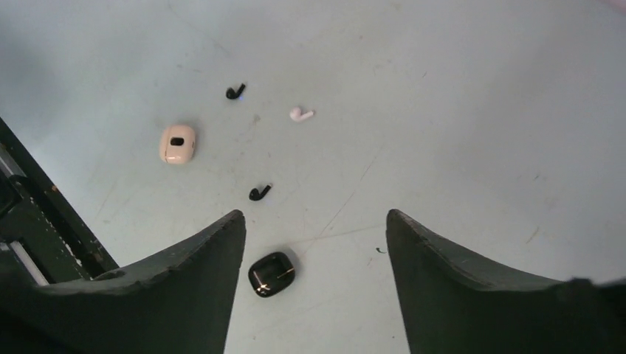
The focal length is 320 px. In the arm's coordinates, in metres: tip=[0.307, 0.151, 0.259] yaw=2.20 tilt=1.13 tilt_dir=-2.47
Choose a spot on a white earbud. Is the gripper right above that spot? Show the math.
White earbud: at (298, 117)
Where the gripper would land: (337, 241)
Error right in the picture ≈ -0.047 m
Error up in the picture ≈ 0.164 m
Picture right, in the arm's axes = (cos(yaw), sin(yaw)) = (cos(2.20), sin(2.20)) = (-0.589, 0.808)
Picture up, in the arm's axes = (-sin(yaw), cos(yaw)) = (-0.808, -0.589)
Move = error right · picture right + error up · picture up = -0.047 · (-0.589, 0.808) + 0.164 · (-0.808, -0.589) = (-0.105, -0.135) m
Target = tip + move = (0.307, 0.151) + (-0.105, -0.135) = (0.202, 0.016) m
Length of the move = √((-0.105)² + (-0.135)²) = 0.171 m
Lined up (within 0.02 m)? 0.171 ≥ 0.02, so no
